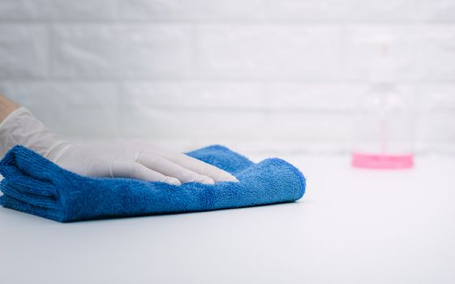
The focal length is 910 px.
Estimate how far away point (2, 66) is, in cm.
141.9
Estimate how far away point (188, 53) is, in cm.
140.1
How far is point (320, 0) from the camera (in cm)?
138.5
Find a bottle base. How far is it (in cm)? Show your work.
Position in the image: (382, 161)
Opposite edges: (352, 160), (413, 161)
Apparent span = √((413 - 352)² + (161 - 160)²) = 61 px
Physical span ≈ 8.7 cm
Depth = focal length × physical span / apparent span = 910 × 8.7 / 61 = 129.8 cm
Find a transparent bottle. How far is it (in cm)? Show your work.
Position in the image: (383, 122)
Opposite edges: (383, 167), (384, 44)
Apparent span = √((384 - 383)² + (167 - 44)²) = 123 px
Physical span ≈ 18.7 cm
Depth = focal length × physical span / apparent span = 910 × 18.7 / 123 = 138.3 cm
